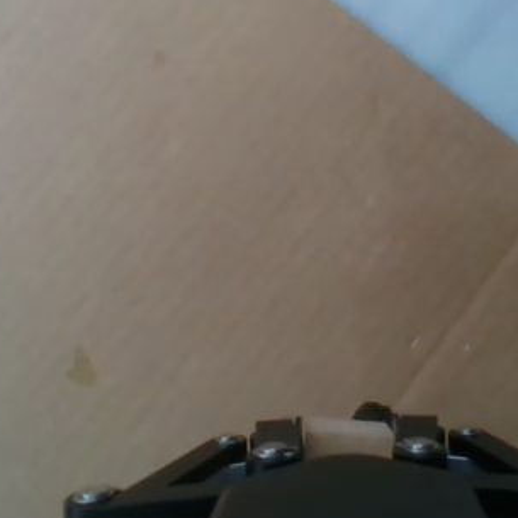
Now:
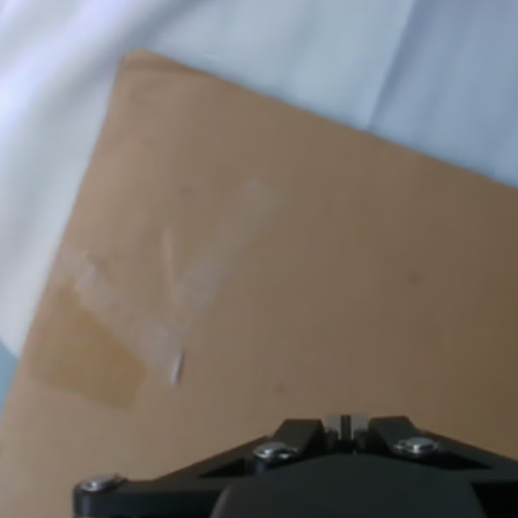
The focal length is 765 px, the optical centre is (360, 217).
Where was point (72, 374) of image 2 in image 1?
out of view
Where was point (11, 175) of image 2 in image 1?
out of view
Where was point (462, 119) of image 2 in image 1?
out of view
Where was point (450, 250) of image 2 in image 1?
[216, 41]
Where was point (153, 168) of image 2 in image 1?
out of view
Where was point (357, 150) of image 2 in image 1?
out of view
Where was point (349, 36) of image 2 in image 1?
out of view
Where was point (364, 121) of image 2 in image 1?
out of view
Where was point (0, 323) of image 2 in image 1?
out of view
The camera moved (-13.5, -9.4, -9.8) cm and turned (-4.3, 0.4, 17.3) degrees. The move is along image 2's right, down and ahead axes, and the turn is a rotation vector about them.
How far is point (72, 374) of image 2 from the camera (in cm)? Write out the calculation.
Same point in image 1: out of view, so can't triangulate
Depth: about 41.1 cm
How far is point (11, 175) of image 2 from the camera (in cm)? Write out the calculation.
Same point in image 1: out of view, so can't triangulate
Depth: about 40.8 cm
